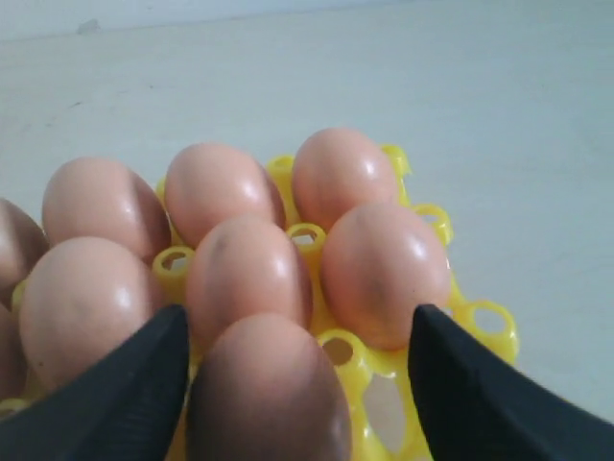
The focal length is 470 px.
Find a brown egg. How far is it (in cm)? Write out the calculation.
Location: (267, 399)
Opposite edges: (192, 387), (341, 387)
Span in the image = 341 − 192 = 149 px
Physical span ≈ 3.4 cm
Distance from the camera = focal length × physical span ÷ span in the image = 470 × 3.4 ÷ 149 = 10.7 cm
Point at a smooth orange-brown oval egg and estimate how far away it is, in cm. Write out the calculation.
Location: (342, 170)
Opposite edges: (292, 193), (385, 154)
Span in the image = √((385 − 292)² + (193 − 154)²) = 101 px
Physical span ≈ 4.0 cm
Distance from the camera = focal length × physical span ÷ span in the image = 470 × 4.0 ÷ 101 = 18.6 cm
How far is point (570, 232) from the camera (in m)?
0.230
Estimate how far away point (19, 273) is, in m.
0.167
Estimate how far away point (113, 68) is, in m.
0.383
